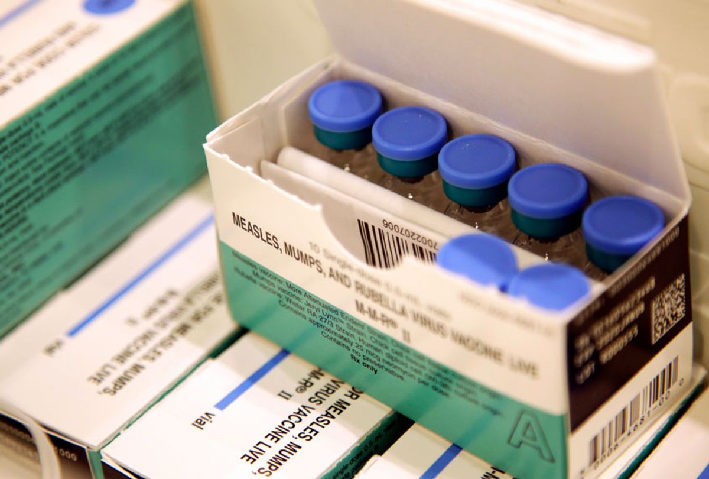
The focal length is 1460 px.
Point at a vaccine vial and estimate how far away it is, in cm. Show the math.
Pixel: (478, 181)
Edge pixels: (468, 135), (490, 232)
Size in the image = √((490 - 468)² + (232 - 135)²) = 99 px
True size ≈ 2.0 cm
Distance from the camera = focal length · true size / size in the image = 1460 · 2.0 / 99 = 29.5 cm
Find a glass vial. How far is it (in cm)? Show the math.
Pixel: (549, 212)
Edge pixels: (538, 164), (561, 262)
Size in the image = √((561 - 538)² + (262 - 164)²) = 101 px
True size ≈ 2.0 cm
Distance from the camera = focal length · true size / size in the image = 1460 · 2.0 / 101 = 28.9 cm
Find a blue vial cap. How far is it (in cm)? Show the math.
Pixel: (479, 258)
Edge pixels: (439, 249), (517, 268)
Size in the image = √((517 - 439)² + (268 - 249)²) = 80 px
True size ≈ 1.5 cm
Distance from the camera = focal length · true size / size in the image = 1460 · 1.5 / 80 = 27.4 cm
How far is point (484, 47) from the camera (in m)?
0.282
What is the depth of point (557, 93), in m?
0.280
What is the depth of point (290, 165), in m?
0.320
